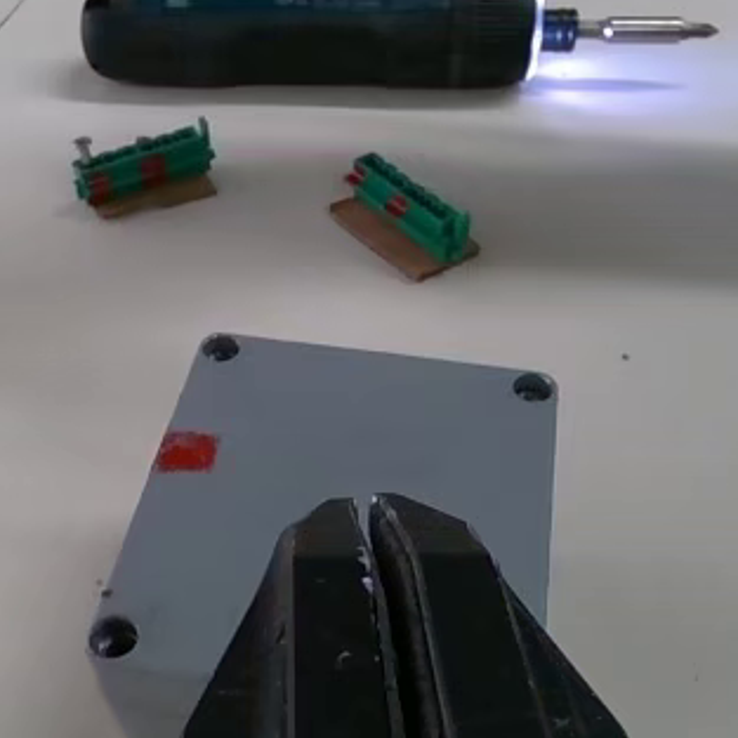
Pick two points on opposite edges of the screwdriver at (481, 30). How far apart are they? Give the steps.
Physical size: about 24.0 cm
Endpoints: (83, 30), (715, 30)
Size in the image = 715 - 83 = 632 px
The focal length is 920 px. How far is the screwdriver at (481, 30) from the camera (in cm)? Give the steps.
Depth = focal length * physical size / size in the image = 920 * 24.0 / 632 = 34.9 cm
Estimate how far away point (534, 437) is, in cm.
17.1
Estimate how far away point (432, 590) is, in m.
0.07
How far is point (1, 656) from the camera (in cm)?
19.7
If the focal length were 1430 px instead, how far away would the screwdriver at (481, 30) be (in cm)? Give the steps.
Depth = focal length * physical size / size in the image = 1430 * 24.0 / 632 = 54.3 cm
